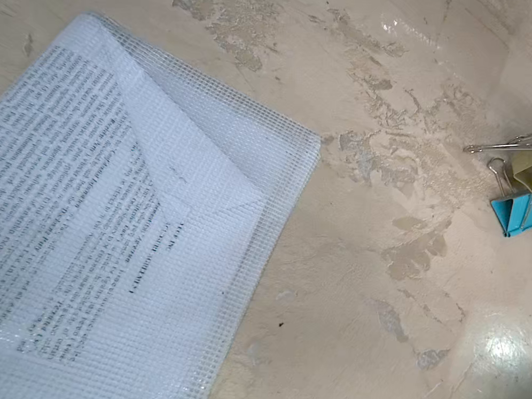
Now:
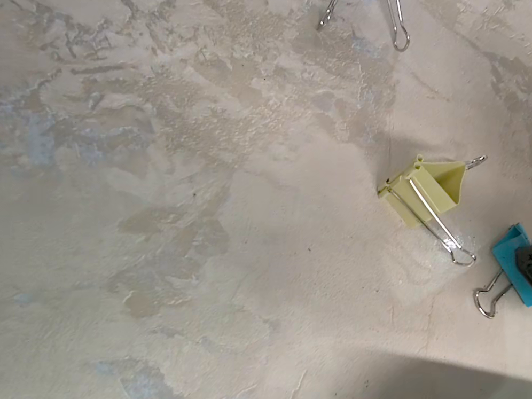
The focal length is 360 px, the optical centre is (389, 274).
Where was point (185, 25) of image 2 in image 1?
[442, 121]
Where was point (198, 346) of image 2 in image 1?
[421, 309]
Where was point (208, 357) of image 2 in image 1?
[425, 318]
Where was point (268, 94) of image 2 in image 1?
[479, 169]
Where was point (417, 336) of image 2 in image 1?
out of view
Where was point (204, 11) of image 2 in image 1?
[453, 116]
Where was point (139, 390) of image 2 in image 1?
[386, 323]
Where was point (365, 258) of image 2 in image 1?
[523, 289]
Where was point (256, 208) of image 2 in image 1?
[464, 235]
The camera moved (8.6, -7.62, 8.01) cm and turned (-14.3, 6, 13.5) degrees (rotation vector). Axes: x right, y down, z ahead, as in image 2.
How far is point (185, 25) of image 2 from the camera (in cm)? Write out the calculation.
Same point in image 1: (442, 121)
Lens distortion: small, but non-square pixels can throw off triangulation
Depth ≈ 19.4 cm
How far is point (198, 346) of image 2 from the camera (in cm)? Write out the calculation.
Same point in image 1: (421, 309)
Lens distortion: small
Corrected for the turn = (421, 309) rotated by (14.3, -6, -13.5) degrees = (380, 215)
Parallax in x = 380 − 198 = 182 px
Pixels from centre = 380 − 389 = -9 px
Depth = (focal length × move right − pixels from centre × move ahead) / parallax = (360 × 8.6 − (-9) × 8.01) / 182 = (3096 − (-72.09)) / 182 = 3168.09 / 182 = 17.4 cm
